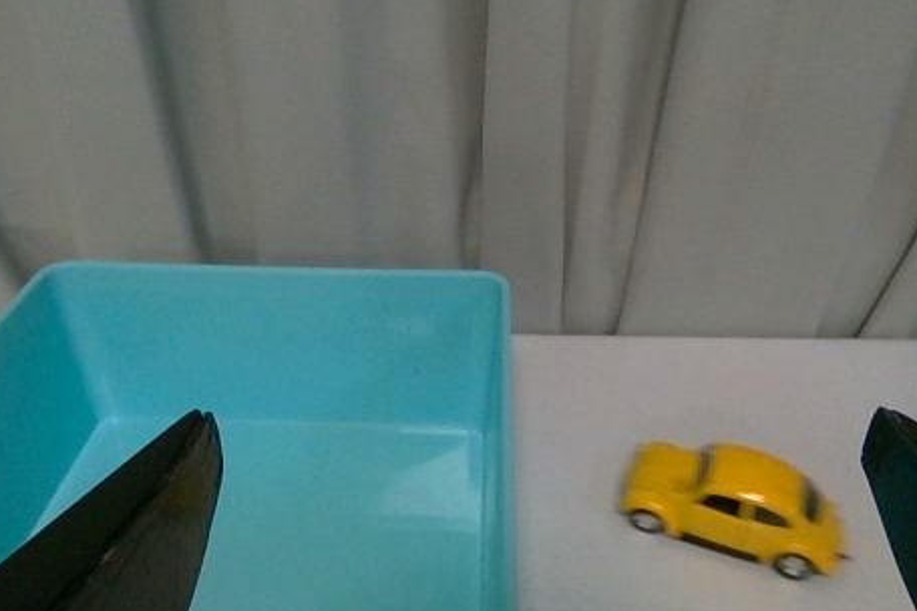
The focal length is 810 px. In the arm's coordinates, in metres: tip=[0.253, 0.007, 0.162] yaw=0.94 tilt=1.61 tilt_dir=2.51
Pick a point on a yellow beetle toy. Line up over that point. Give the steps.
Yellow beetle toy: pixel (735, 507)
Where the gripper would land: below the picture
Offset right in the picture ≈ 0.132 m
Offset up in the picture ≈ 0.204 m
Picture right, in the arm's axes = (cos(yaw), sin(yaw)) = (cos(0.94), sin(0.94)) = (0.590, 0.808)
Picture up, in the arm's axes = (-sin(yaw), cos(yaw)) = (-0.808, 0.590)
Move = offset right × picture right + offset up × picture up = 0.132 × (0.590, 0.808) + 0.204 × (-0.808, 0.590) = (-0.087, 0.227) m
Target = tip + move = (0.253, 0.007) + (-0.087, 0.227) = (0.166, 0.234) m
Length of the move = √((-0.087)² + 0.227²) = 0.243 m
Lined up to begin with (within 0.02 m)? 0.243 ≥ 0.02, so no
